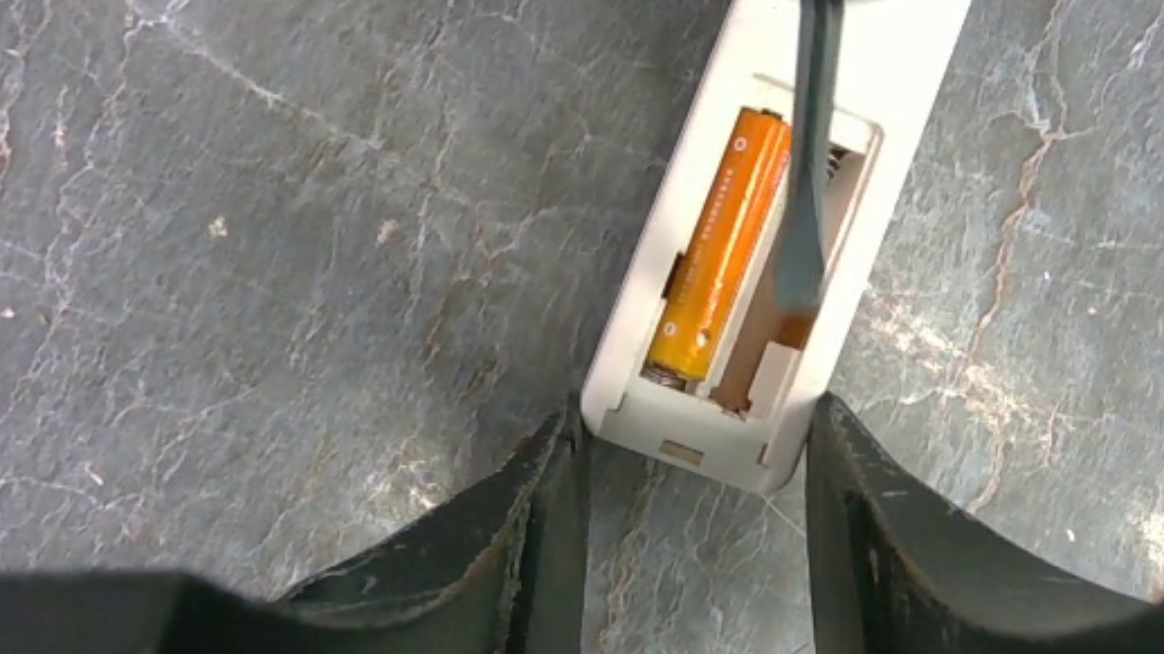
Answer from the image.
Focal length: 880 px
Q1. In image coordinates where x increases rightward, what sign, negative or positive, does the horizontal displacement from the orange battery seen at (724, 250) to the remote control have?
a. positive
b. negative
A1. a.

Q2. Which side of the orange battery seen at (724, 250) needs a block so the remote control can't slide sideways into it, right or left, from the camera's view?
a. right
b. left
A2. a.

Q3. Sweeping your gaze up the frame from its lower edge, which would you notice first, the orange battery seen at (724, 250) or the remote control?
a. the remote control
b. the orange battery
A3. b.

